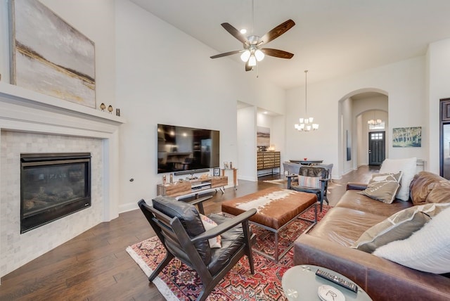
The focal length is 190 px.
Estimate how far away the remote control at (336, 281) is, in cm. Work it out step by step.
Opposite edges: (316, 270), (358, 289)
Physical size parallel to the image plane ≈ 22.5 cm
Apparent size = √((358 − 316)² + (289 − 270)²) = 46 px
Distance from the camera = focal length × physical size / apparent size = 190 × 22.5 / 46 = 92.9 cm
